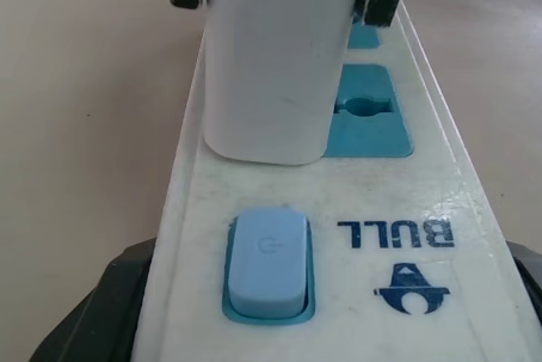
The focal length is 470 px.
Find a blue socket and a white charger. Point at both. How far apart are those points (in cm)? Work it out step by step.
Blue socket: at (370, 114), depth ~ 10.3 cm
White charger: at (262, 43), depth ~ 7.4 cm
Gap across the image ~ 2.4 cm
Depth gap = 10.3 - 7.4 = 2.9 cm
Total distance = sqrt(gap across the image**2 + depth gap**2) = sqrt(2.4**2 + 2.9**2) = 3.8 cm
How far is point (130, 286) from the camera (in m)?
0.078
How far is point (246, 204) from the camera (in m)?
0.082
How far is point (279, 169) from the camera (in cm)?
8.7
